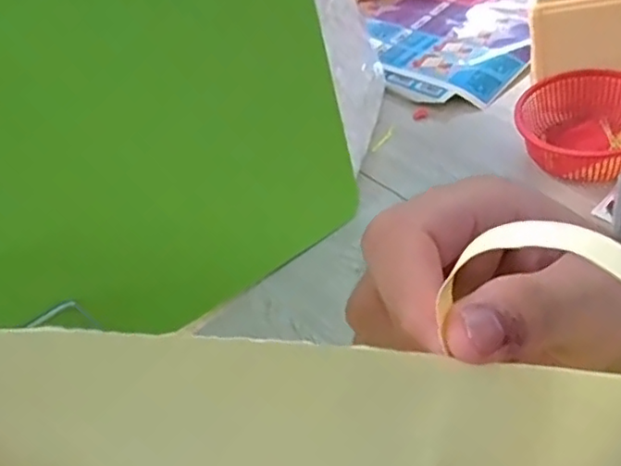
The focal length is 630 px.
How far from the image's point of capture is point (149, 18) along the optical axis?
60.8 centimetres

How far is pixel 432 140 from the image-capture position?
65.8 centimetres

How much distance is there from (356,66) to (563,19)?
198 mm

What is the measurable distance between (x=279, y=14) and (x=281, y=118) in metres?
0.088

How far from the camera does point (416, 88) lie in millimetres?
720

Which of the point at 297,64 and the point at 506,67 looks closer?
the point at 297,64

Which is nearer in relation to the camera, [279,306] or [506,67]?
[279,306]

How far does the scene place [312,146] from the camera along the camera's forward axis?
58.7 cm

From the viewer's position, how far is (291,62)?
546 millimetres

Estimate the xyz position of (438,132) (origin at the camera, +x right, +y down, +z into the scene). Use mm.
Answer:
(135, -104, 665)

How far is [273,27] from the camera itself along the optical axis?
0.539 m

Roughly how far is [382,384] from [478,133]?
0.535 m

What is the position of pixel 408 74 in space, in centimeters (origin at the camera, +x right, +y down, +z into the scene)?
(11.6, -17.7, 74.2)

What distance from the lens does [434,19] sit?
845mm

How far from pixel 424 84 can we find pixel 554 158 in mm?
202

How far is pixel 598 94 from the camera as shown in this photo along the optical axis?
61.3 centimetres

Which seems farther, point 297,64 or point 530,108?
point 530,108

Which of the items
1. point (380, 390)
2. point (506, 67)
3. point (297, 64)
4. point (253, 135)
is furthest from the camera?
point (506, 67)

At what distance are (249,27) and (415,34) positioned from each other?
0.323 m

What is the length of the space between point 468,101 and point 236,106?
246mm

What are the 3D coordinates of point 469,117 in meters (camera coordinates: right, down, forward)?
(0.170, -0.122, 0.670)

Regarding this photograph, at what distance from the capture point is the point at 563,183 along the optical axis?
0.555m

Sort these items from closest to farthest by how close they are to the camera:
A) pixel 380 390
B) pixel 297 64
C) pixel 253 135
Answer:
pixel 380 390, pixel 297 64, pixel 253 135
